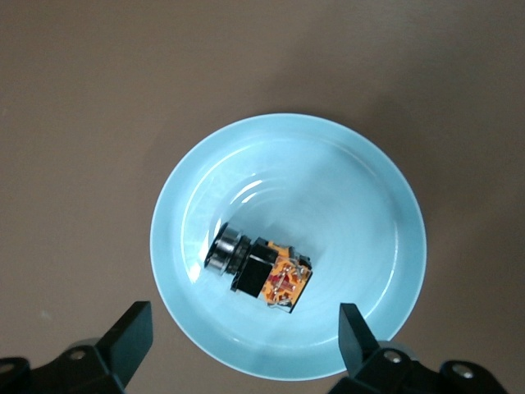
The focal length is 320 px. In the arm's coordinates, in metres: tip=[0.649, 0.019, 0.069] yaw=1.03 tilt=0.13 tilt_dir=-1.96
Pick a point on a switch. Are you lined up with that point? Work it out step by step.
Switch: at (258, 271)
Going straight down, the gripper lands at: (257, 290)
Error right in the picture ≈ 0.002 m
Error up in the picture ≈ 0.013 m
Picture right, in the arm's axes = (cos(yaw), sin(yaw)) = (cos(1.03), sin(1.03)) = (0.515, 0.857)
Picture up, in the arm's axes = (-sin(yaw), cos(yaw)) = (-0.857, 0.515)
Move = error right × picture right + error up × picture up = 0.002 × (0.515, 0.857) + 0.013 × (-0.857, 0.515) = (-0.010, 0.008) m
Goal = tip + move = (0.649, 0.019) + (-0.010, 0.008) = (0.639, 0.027) m
Distance to move = √((-0.010)² + 0.008²) = 0.013 m
Lined up (within 0.02 m)? 0.013 < 0.02, so yes
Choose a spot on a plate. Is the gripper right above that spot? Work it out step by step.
Plate: at (370, 188)
Going straight down, the gripper lands at: (257, 290)
Error right in the picture ≈ 0.075 m
Error up in the picture ≈ 0.062 m
Picture right, in the arm's axes = (cos(yaw), sin(yaw)) = (cos(1.03), sin(1.03)) = (0.515, 0.857)
Picture up, in the arm's axes = (-sin(yaw), cos(yaw)) = (-0.857, 0.515)
Move = error right × picture right + error up × picture up = 0.075 × (0.515, 0.857) + 0.062 × (-0.857, 0.515) = (-0.015, 0.096) m
Goal = tip + move = (0.649, 0.019) + (-0.015, 0.096) = (0.634, 0.115) m
Distance to move = √((-0.015)² + 0.096²) = 0.097 m
Lined up (within 0.02 m)? 0.097 ≥ 0.02, so no
